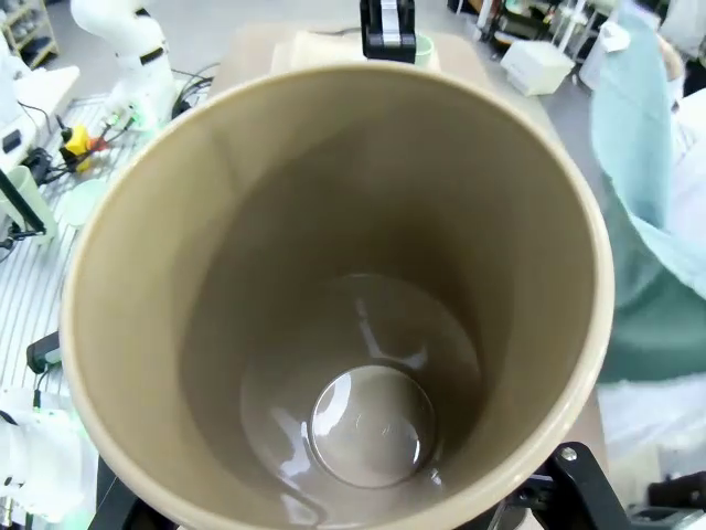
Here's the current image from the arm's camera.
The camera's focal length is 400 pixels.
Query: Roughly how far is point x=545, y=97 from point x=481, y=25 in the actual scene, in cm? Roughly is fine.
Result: 80 centimetres.
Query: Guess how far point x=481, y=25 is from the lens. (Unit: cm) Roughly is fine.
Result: 254 centimetres.
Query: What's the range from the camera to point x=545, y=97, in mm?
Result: 2328 millimetres.
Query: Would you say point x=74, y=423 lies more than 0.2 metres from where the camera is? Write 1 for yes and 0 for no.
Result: 1
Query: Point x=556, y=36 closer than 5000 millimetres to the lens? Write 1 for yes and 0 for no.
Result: 1
